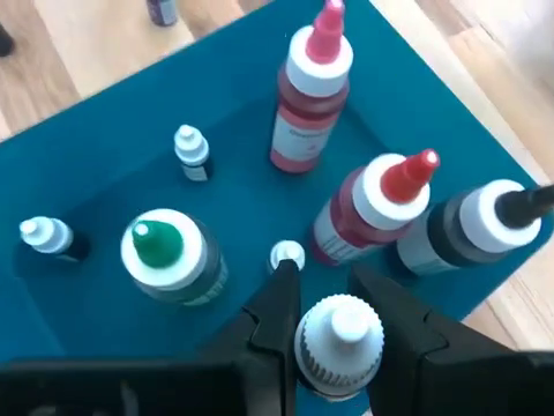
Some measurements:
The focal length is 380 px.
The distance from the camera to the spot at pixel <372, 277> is 92 millimeters.
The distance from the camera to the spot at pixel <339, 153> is 251 millimeters.
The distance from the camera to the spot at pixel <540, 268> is 243 millimeters.
